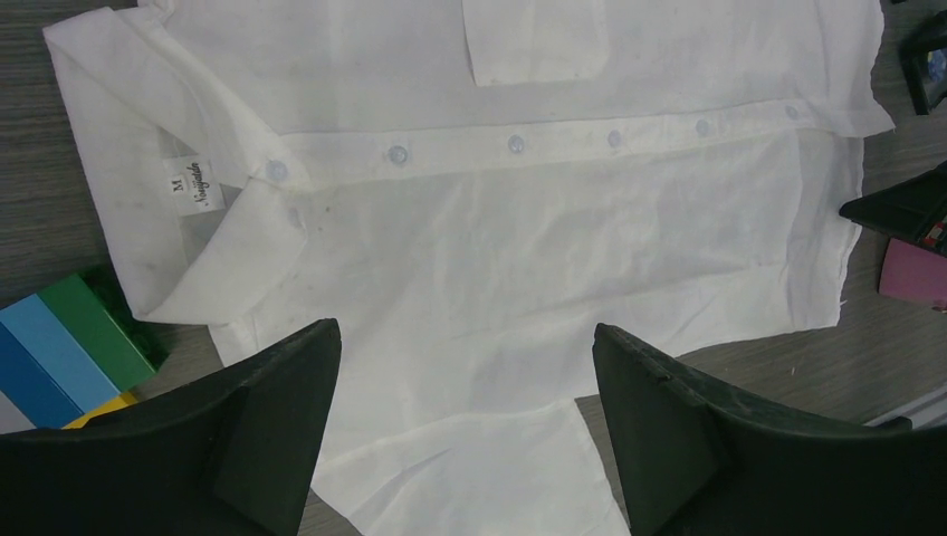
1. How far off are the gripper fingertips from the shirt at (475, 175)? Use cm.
20.2 centimeters.
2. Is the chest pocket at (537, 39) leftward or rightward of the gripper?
Right.
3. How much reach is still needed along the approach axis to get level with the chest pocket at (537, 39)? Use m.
0.257 meters.
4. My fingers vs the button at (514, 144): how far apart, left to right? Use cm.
Right by 3.3 centimeters.
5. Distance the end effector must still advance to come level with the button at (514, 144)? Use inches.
8.0 inches.
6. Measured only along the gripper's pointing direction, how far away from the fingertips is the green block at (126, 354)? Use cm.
4.7 centimeters.
